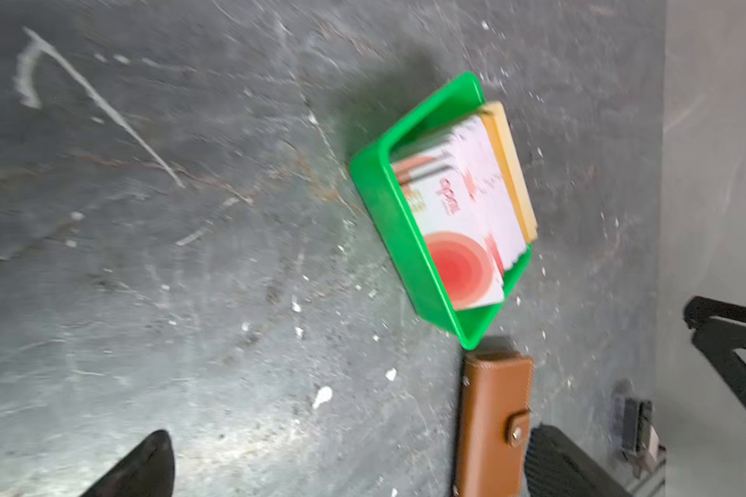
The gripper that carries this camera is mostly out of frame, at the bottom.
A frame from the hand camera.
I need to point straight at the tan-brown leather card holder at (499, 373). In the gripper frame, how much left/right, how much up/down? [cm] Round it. Right 11 centimetres, then down 13 centimetres.
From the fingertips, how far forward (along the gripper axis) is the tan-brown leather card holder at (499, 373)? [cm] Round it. 16 centimetres.
